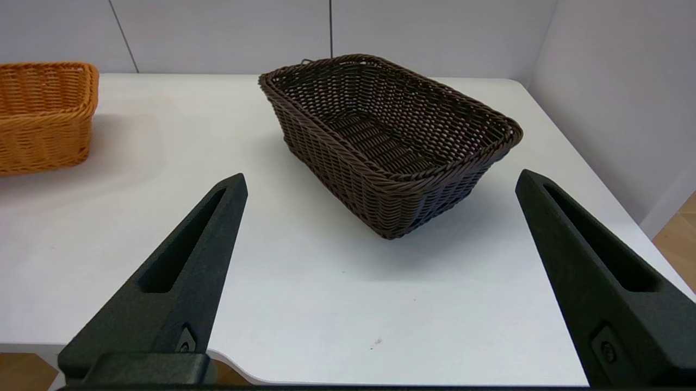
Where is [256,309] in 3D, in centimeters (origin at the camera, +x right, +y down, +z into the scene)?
(-7.9, 9.7, 30.3)

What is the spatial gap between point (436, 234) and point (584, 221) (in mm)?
283

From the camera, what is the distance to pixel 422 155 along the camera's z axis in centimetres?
48.9

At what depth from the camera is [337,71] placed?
53.3cm

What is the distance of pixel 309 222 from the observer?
390mm

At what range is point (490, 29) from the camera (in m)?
0.674

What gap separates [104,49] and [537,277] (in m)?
0.878

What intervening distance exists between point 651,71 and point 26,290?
71.4 centimetres

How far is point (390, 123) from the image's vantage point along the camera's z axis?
536 mm

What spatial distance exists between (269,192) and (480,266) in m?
0.254

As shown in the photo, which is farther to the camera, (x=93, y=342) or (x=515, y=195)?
(x=515, y=195)

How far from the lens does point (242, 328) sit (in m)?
0.289

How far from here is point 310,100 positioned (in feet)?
1.728

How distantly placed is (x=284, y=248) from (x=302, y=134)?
0.141 metres

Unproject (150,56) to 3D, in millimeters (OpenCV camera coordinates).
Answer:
(-414, -294, 728)

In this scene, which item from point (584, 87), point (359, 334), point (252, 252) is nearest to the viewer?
point (359, 334)

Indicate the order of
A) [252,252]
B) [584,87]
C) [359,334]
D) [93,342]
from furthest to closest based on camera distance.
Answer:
[584,87] > [252,252] > [359,334] > [93,342]

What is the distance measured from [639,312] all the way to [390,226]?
28.3cm

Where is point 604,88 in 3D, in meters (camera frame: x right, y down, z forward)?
(0.376, -0.160, 0.511)

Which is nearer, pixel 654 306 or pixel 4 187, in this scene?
pixel 654 306

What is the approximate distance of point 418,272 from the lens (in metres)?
0.336

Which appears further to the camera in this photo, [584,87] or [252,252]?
[584,87]

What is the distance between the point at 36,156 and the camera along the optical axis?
17.44 inches
